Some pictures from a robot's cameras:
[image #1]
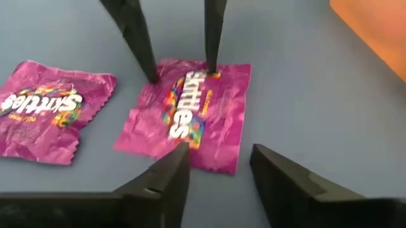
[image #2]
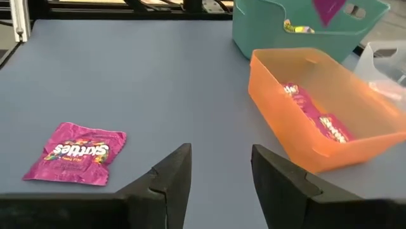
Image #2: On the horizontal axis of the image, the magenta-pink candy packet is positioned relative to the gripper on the left.
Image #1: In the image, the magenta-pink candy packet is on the left.
